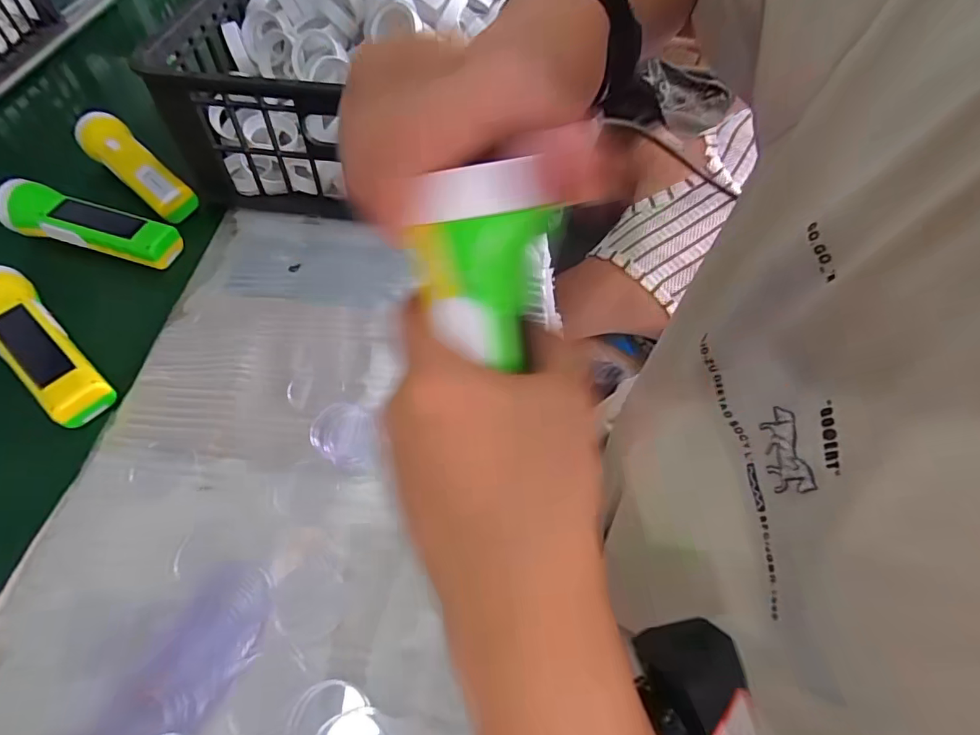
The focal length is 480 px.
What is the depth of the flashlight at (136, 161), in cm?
50.8
